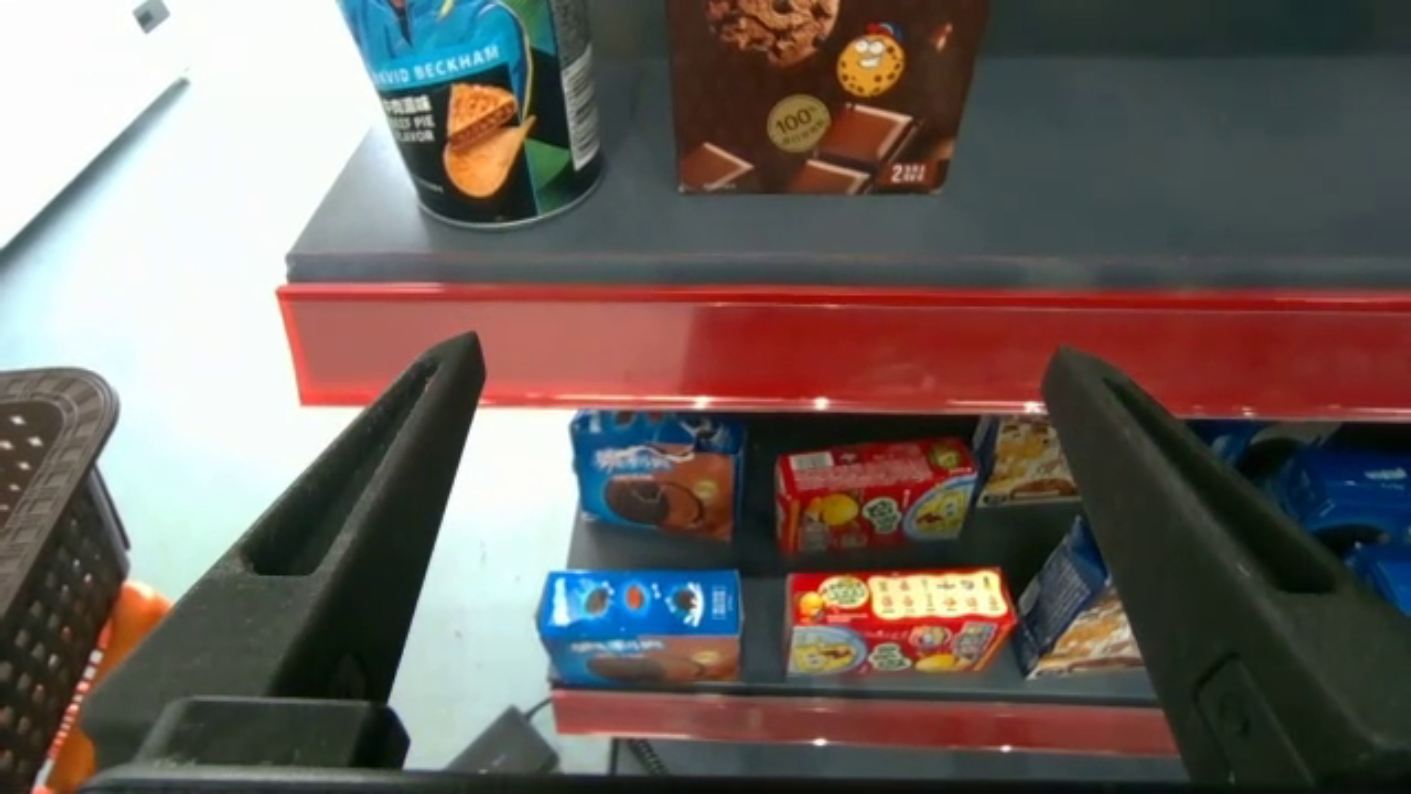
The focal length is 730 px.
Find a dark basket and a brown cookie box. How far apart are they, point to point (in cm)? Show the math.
Dark basket: pixel (56, 552), depth ~ 25.1 cm
Brown cookie box: pixel (821, 89), depth ~ 20.5 cm
Difference in the image plane ~ 29.7 cm
Depth difference = 25.1 - 20.5 = 4.6 cm
Distance = sqrt(difference in the image plane**2 + depth difference**2) = sqrt(29.7**2 + 4.6**2) = 30.1 cm
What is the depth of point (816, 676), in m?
0.507
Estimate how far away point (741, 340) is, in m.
0.215
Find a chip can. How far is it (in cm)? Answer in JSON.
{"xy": [475, 100], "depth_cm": 19.8}
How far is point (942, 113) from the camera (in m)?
0.210
